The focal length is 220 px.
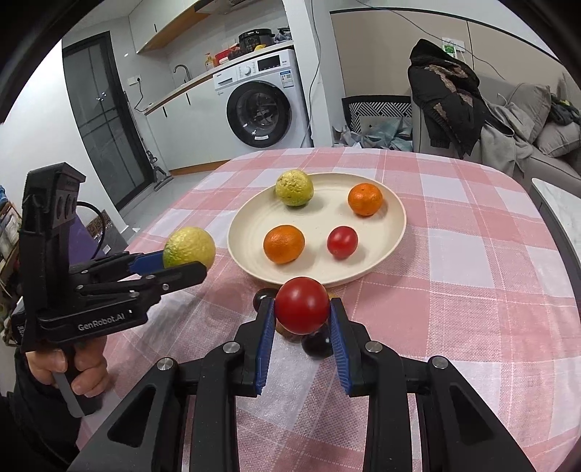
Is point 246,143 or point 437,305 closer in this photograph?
point 437,305

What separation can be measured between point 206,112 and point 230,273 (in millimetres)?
1752

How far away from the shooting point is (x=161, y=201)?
1.684 m

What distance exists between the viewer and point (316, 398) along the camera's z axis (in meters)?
0.130

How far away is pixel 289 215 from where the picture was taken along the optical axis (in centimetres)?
28.2

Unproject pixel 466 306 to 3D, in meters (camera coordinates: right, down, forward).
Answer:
(0.142, 0.048, 0.149)

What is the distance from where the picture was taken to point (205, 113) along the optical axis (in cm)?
140.7

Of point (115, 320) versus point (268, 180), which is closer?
point (115, 320)

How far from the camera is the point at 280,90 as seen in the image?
1.044m

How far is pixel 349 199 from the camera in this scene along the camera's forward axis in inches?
9.79

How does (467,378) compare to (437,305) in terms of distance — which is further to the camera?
(437,305)

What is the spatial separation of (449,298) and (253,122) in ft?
5.207

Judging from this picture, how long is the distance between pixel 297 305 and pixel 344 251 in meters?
0.105

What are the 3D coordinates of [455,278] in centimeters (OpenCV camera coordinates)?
(14.4, 2.5, 17.1)

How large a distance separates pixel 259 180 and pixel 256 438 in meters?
0.387

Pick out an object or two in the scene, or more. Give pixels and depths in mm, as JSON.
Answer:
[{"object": "red tomato", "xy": [303, 305], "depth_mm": 107}]

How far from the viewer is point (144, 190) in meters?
1.886

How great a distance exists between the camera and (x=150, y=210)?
5.346 ft
